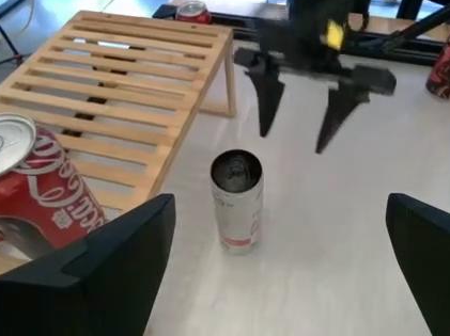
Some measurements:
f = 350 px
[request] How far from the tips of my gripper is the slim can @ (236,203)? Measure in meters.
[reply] 0.250
